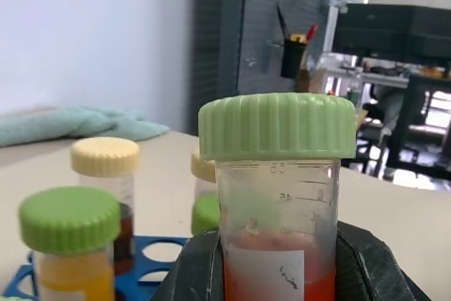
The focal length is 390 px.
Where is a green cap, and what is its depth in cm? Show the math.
Position in the image: (66, 221)
Endpoints: (20, 220), (119, 220)
Span in pixels = 119 − 20 = 99 px
Real span ≈ 3.5 cm
Depth = focal length × real span ÷ span in pixels = 390 × 3.5 ÷ 99 = 13.8 cm
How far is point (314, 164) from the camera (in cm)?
7.6
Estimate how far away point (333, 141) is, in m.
0.075
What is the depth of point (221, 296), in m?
0.079
